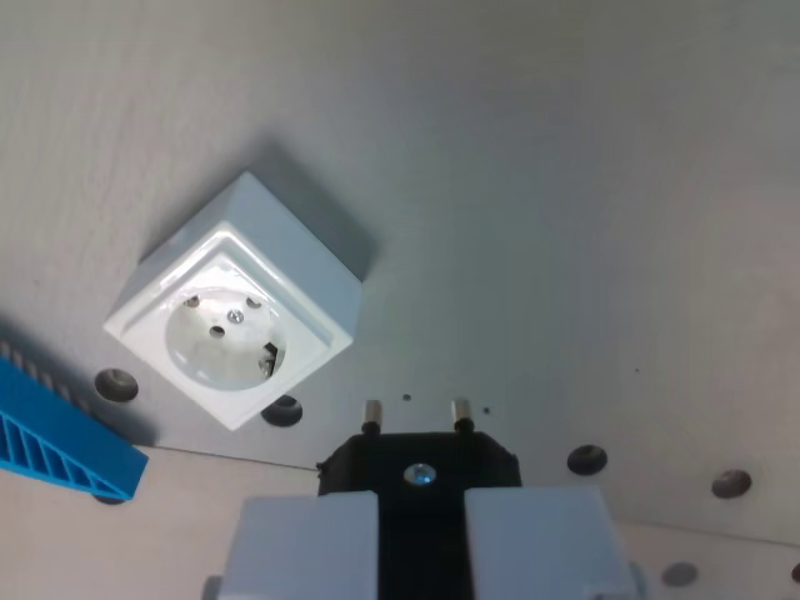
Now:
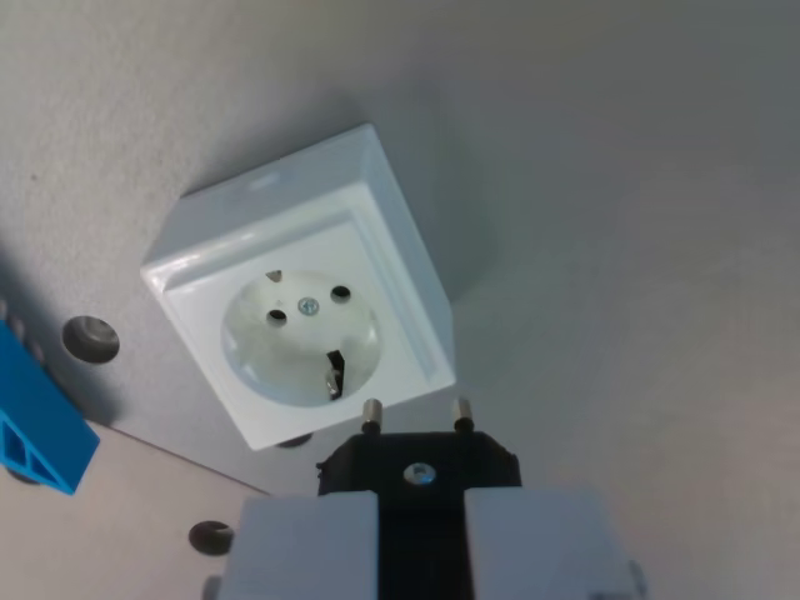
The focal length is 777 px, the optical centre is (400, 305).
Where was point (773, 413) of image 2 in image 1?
[656, 292]
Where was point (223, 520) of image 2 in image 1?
[263, 496]
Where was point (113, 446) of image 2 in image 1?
[161, 460]
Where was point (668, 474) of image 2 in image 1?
[593, 366]
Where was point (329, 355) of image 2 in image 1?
[265, 347]
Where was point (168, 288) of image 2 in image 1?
[123, 332]
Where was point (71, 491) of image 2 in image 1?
[130, 498]
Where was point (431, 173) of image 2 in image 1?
[304, 190]
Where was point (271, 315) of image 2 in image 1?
[214, 330]
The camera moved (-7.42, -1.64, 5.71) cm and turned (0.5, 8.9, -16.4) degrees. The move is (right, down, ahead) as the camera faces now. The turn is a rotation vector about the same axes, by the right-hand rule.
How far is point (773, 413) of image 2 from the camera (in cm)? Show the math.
In image 1: (656, 292)
Lens distortion: small
With the camera's turn undone = (656, 292) rotated by (-0.5, -8.9, 16.4) degrees = (522, 352)
Shift in x = 522 - 773 = -251 px
Pixels from centre = 522 - 400 = 122 px
Depth = (focal length · move right - pixels from centre · move ahead) / shift = (777 · (-7.42) - 122 · 5.71) / (-251) = (-5765.34 - 696.62) / (-251) = -6461.96 / (-251) = 25.7 cm
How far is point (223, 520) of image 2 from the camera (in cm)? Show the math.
In image 1: (263, 496)
Lens distortion: small
With the camera's turn undone = (263, 496) rotated by (-0.5, -8.9, 16.4) degrees = (82, 446)
Shift in x = 82 - 223 = -141 px
Pixels from centre = 82 - 400 = -318 px
Depth = (focal length · move right - pixels from centre · move ahead) / shift = (777 · (-7.42) - (-318) · 5.71) / (-141) = (-5765.34 - (-1815.78)) / (-141) = -3949.56 / (-141) = 28.0 cm
